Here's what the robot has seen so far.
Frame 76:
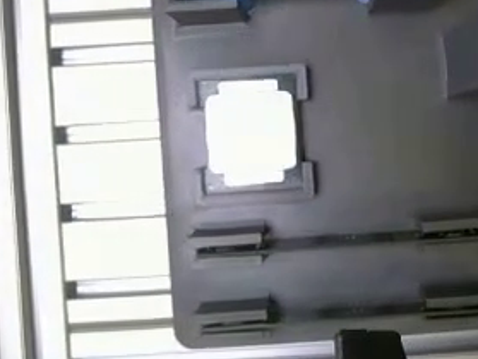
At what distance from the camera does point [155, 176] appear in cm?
35.2 centimeters.
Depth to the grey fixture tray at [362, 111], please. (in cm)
32.7 centimeters.
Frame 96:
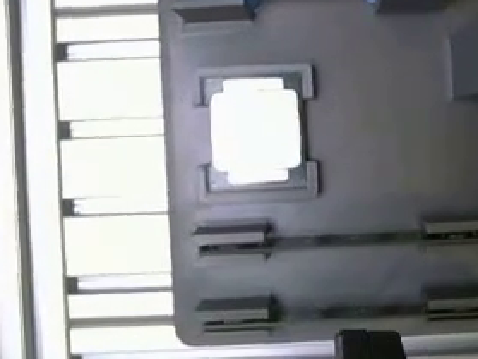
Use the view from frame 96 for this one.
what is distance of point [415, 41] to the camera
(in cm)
32.1 centimeters.
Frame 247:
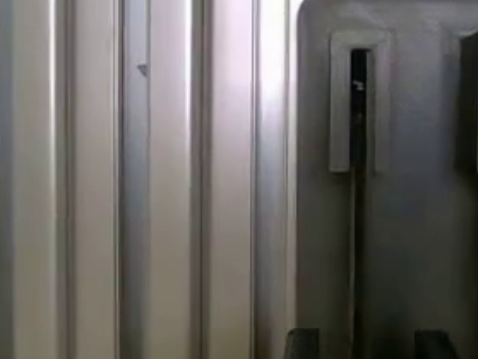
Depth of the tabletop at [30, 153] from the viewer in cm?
21.0 centimeters.
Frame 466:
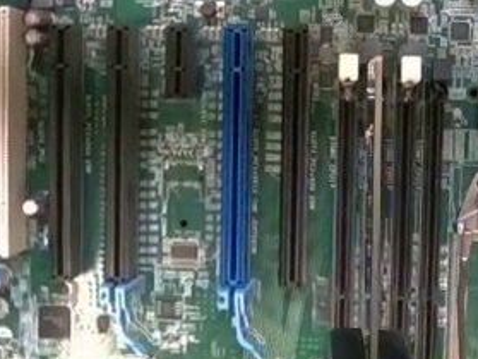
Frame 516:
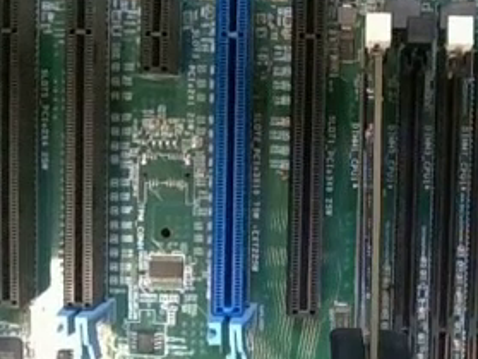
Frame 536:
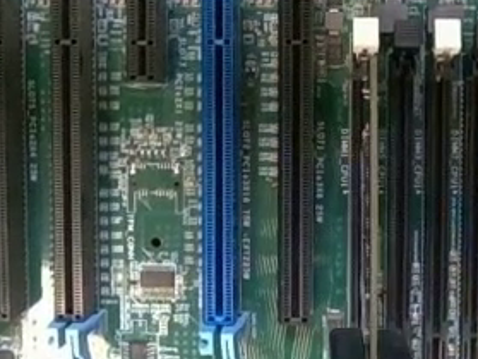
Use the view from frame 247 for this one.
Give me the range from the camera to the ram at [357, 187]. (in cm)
18.5 centimeters.
